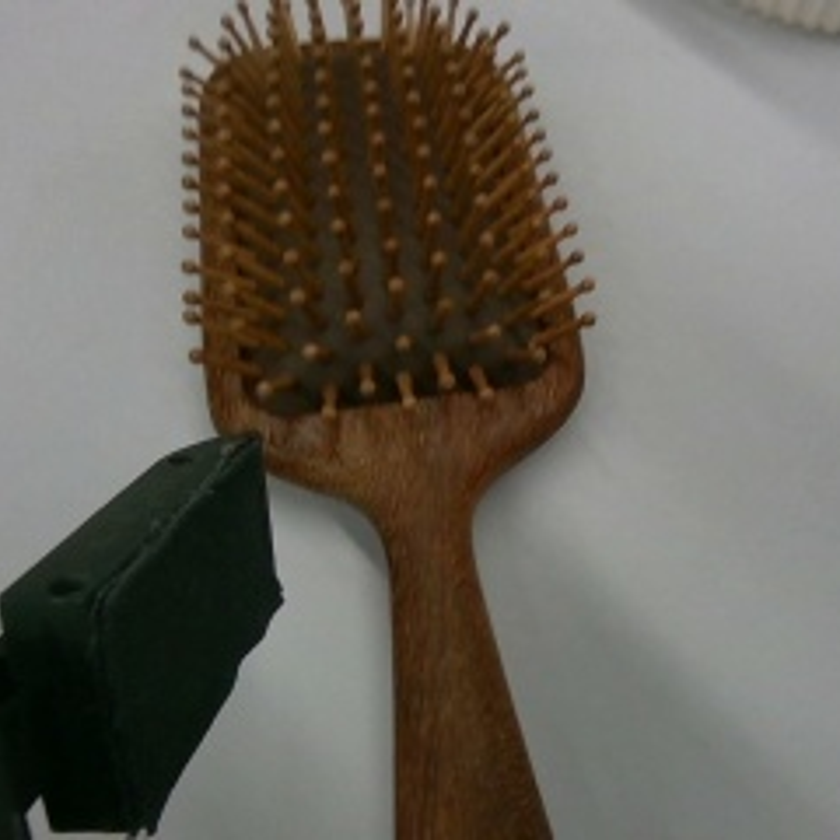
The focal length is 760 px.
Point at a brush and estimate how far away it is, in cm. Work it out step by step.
Location: (383, 295)
Edges: (216, 422), (566, 417)
Size in pixels = sqrt((566 - 216)**2 + (422 - 417)**2) = 350 px
Actual size ~ 7.6 cm
Depth = focal length * actual size / size in pixels = 760 * 7.6 / 350 = 16.5 cm
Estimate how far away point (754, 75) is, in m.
0.242
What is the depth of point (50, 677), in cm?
6.2
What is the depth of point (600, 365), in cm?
18.7
